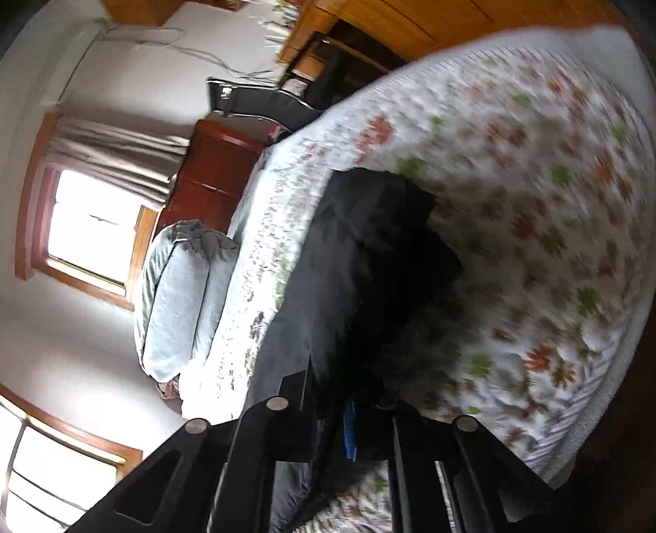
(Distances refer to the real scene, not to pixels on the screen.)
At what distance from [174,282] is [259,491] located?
117.9 centimetres

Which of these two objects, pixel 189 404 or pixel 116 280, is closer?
pixel 189 404

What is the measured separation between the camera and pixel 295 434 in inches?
2.61

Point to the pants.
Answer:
(373, 249)

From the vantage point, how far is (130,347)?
7.185 ft

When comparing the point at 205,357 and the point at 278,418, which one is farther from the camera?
the point at 205,357

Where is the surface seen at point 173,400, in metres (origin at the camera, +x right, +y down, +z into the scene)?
(-1.568, 1.323, 2.070)

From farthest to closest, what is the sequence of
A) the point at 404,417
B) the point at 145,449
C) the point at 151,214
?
1. the point at 151,214
2. the point at 145,449
3. the point at 404,417

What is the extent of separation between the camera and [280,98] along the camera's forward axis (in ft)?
3.706

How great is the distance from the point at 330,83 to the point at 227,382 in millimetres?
1345

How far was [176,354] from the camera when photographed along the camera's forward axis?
1.067 metres

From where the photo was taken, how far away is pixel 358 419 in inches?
2.80

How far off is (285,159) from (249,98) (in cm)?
71.9

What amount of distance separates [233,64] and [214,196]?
1255mm

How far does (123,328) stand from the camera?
2.129 metres

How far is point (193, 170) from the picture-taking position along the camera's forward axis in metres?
1.829

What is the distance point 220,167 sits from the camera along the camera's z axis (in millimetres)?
1875

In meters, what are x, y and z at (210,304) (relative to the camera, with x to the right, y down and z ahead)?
(-0.527, 0.166, 1.092)
